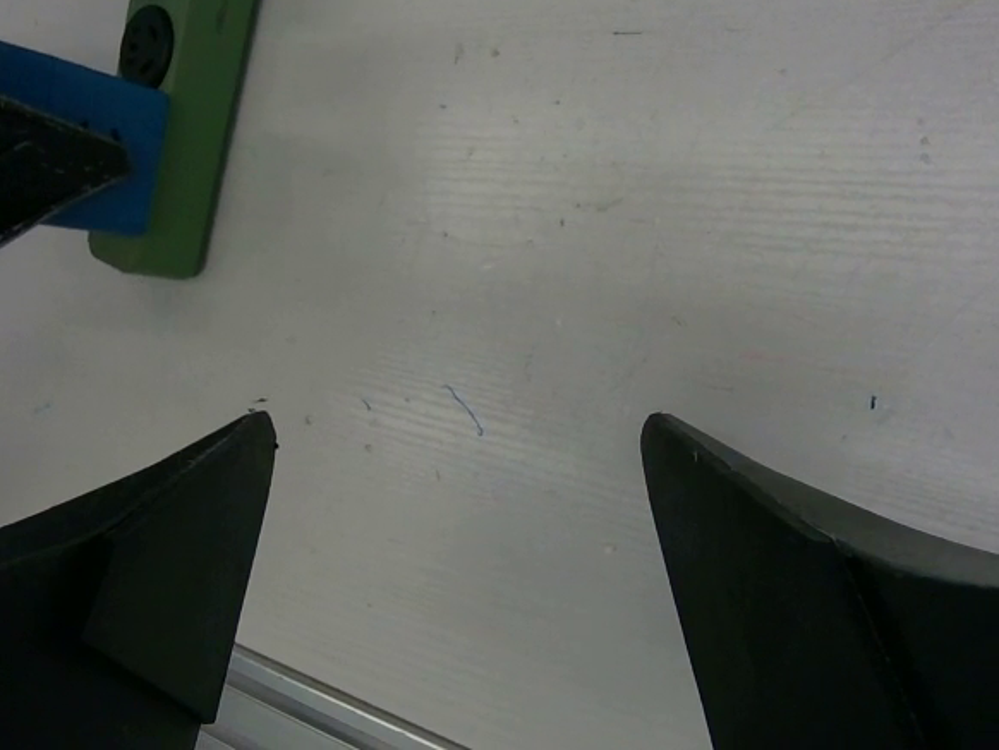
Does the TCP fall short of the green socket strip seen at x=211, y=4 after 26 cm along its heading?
No.

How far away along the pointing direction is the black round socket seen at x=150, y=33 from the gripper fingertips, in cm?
19.0 cm.

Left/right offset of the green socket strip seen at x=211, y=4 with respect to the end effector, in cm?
Left: 10.0 cm.

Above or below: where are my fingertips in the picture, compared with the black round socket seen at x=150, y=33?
Below.

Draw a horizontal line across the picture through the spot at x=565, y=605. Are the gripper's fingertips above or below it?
Above.

